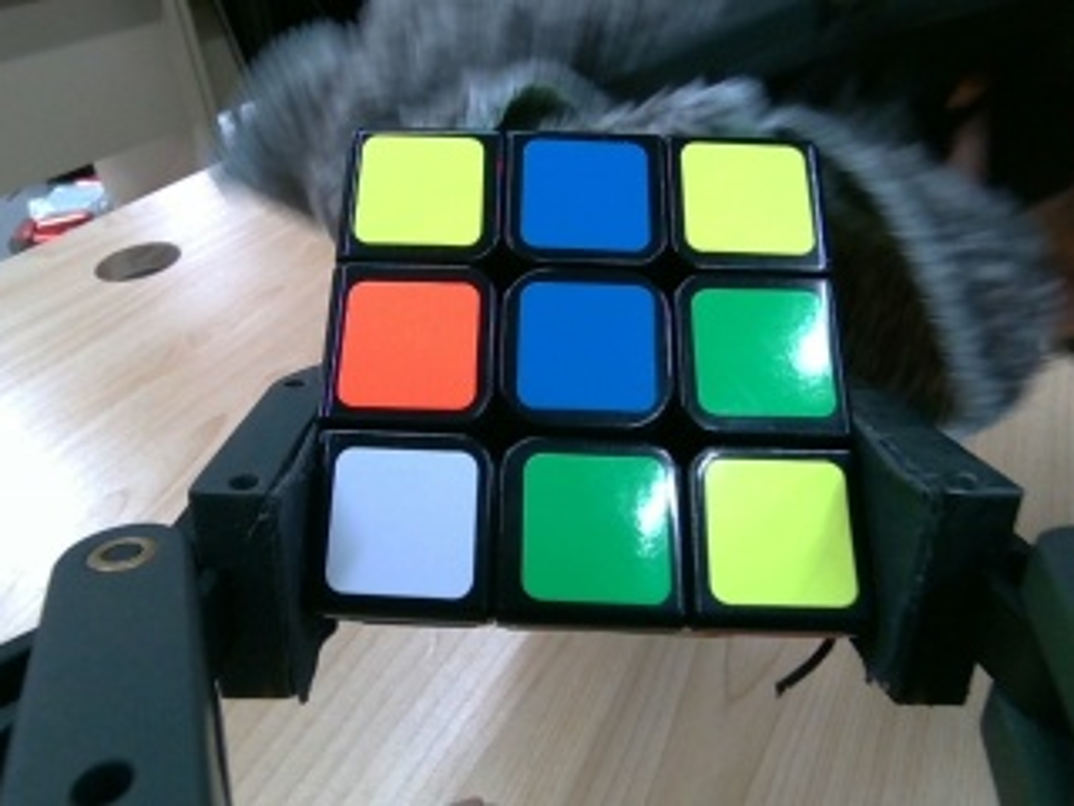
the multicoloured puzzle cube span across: 6.3 centimeters.
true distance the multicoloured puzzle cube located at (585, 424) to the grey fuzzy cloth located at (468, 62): 7.9 centimeters.
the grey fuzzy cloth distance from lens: 13.1 centimeters.
